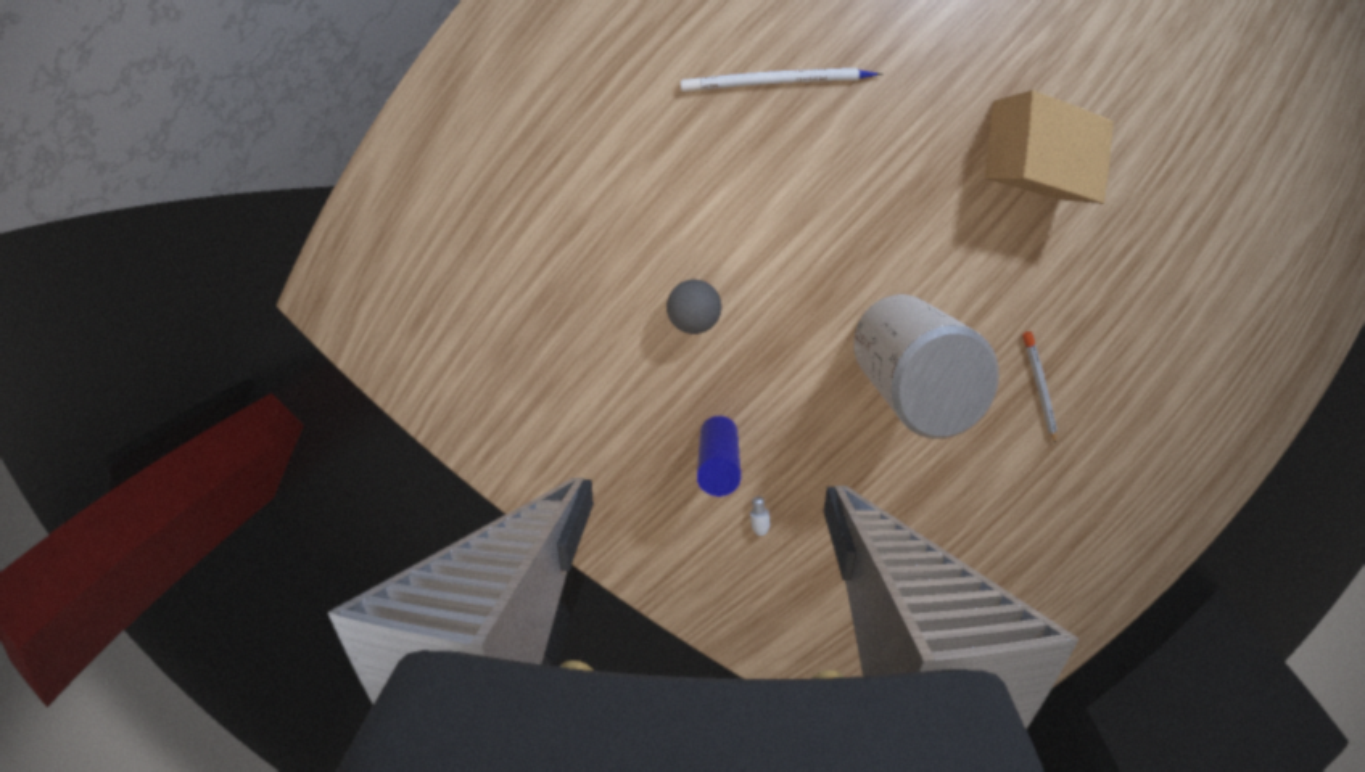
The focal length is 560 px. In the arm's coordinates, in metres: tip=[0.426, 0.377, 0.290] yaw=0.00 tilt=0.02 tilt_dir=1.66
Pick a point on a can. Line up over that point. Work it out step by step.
Can: pixel (926, 365)
Going straight down, the gripper lands at: (714, 307)
Gap right in the picture ≈ 0.126 m
Gap up in the picture ≈ -0.014 m
Picture right, in the arm's axes = (cos(yaw), sin(yaw)) = (cos(0.00), sin(0.00)) = (1.000, 0.000)
Picture up, in the arm's axes = (-sin(yaw), cos(yaw)) = (0.000, 1.000)
Move = gap right × picture right + gap up × picture up = 0.126 × (1.000, 0.000) + (-0.014) × (0.000, 1.000) = (0.126, -0.014) m
Goal = tip + move = (0.426, 0.377) + (0.126, -0.014) = (0.552, 0.363) m
Length of the move = √(0.126² + (-0.014)²) = 0.127 m
Already lined up (within 0.02 m)? 0.127 ≥ 0.02, so no
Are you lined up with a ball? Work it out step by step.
Ball: pixel (694, 306)
Going straight down, the gripper lands at: (714, 307)
Gap right in the picture ≈ -0.014 m
Gap up in the picture ≈ 0.002 m
Picture right, in the arm's axes = (cos(yaw), sin(yaw)) = (cos(0.00), sin(0.00)) = (1.000, 0.000)
Picture up, in the arm's axes = (-sin(yaw), cos(yaw)) = (0.000, 1.000)
Move = gap right × picture right + gap up × picture up = -0.014 × (1.000, 0.000) + 0.002 × (0.000, 1.000) = (-0.014, 0.002) m
Goal = tip + move = (0.426, 0.377) + (-0.014, 0.002) = (0.412, 0.379) m
Length of the move = √((-0.014)² + 0.002²) = 0.014 m
Lined up (within 0.02 m)? 0.014 < 0.02, so yes
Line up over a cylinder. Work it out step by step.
Cylinder: pixel (718, 457)
Going straight down, the gripper lands at: (714, 307)
Gap right in the picture ≈ 0.005 m
Gap up in the picture ≈ -0.094 m
Picture right, in the arm's axes = (cos(yaw), sin(yaw)) = (cos(0.00), sin(0.00)) = (1.000, 0.000)
Picture up, in the arm's axes = (-sin(yaw), cos(yaw)) = (0.000, 1.000)
Move = gap right × picture right + gap up × picture up = 0.005 × (1.000, 0.000) + (-0.094) × (0.000, 1.000) = (0.005, -0.094) m
Goal = tip + move = (0.426, 0.377) + (0.005, -0.094) = (0.431, 0.283) m
Length of the move = √(0.005² + (-0.094)²) = 0.094 m
Already lined up (within 0.02 m)? 0.094 ≥ 0.02, so no
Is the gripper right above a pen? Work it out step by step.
Pen: pixel (775, 78)
Going straight down, the gripper lands at: (714, 307)
Gap right in the picture ≈ 0.039 m
Gap up in the picture ≈ 0.166 m
Picture right, in the arm's axes = (cos(yaw), sin(yaw)) = (cos(0.00), sin(0.00)) = (1.000, 0.000)
Picture up, in the arm's axes = (-sin(yaw), cos(yaw)) = (0.000, 1.000)
Move = gap right × picture right + gap up × picture up = 0.039 × (1.000, 0.000) + 0.166 × (0.000, 1.000) = (0.039, 0.166) m
Goal = tip + move = (0.426, 0.377) + (0.039, 0.166) = (0.465, 0.543) m
Length of the move = √(0.039² + 0.166²) = 0.171 m
Lined up (within 0.02 m)? 0.171 ≥ 0.02, so no
